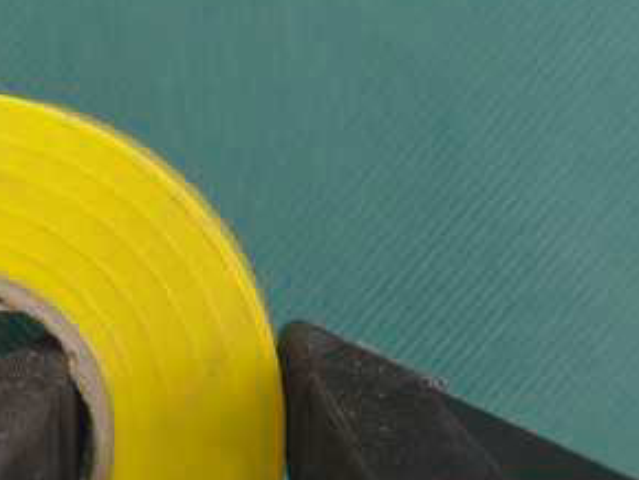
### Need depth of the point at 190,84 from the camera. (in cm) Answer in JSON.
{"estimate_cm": 19.4}

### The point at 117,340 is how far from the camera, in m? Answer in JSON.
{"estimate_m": 0.145}

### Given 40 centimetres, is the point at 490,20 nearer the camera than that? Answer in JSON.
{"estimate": true}

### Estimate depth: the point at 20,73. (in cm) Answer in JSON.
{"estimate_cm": 19.1}

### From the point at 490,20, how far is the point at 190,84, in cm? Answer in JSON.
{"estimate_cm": 4.2}

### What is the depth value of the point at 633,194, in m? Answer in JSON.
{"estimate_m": 0.199}

